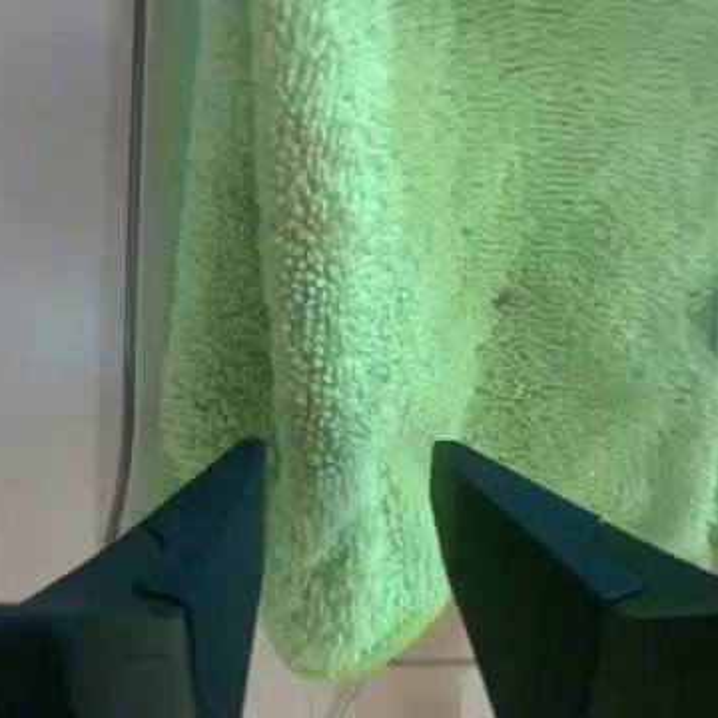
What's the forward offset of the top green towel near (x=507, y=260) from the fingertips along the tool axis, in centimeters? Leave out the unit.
5.4
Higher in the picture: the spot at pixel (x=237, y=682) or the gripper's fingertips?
The gripper's fingertips
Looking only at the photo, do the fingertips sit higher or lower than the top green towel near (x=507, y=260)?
Lower
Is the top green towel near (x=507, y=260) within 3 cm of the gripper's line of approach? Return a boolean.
False
